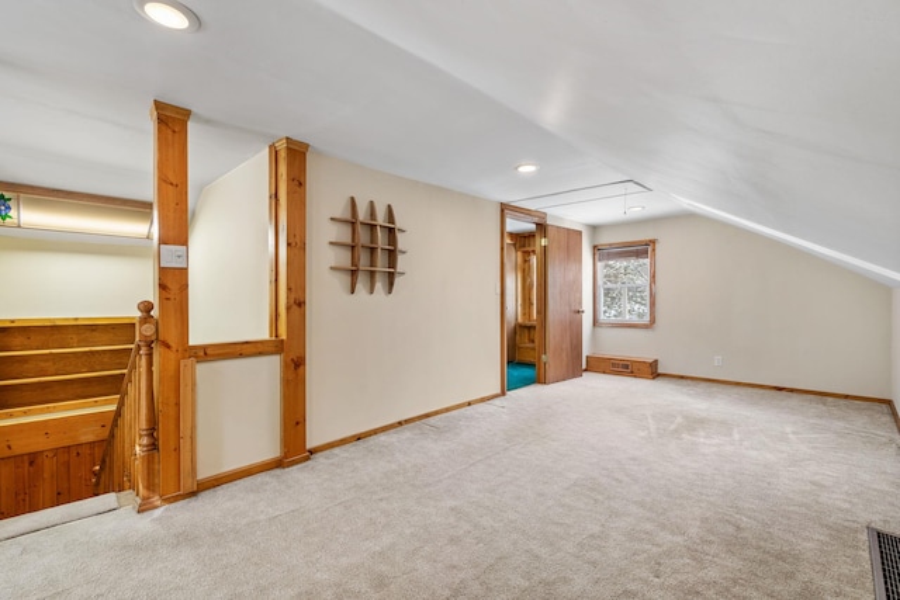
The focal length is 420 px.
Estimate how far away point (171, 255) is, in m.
2.283
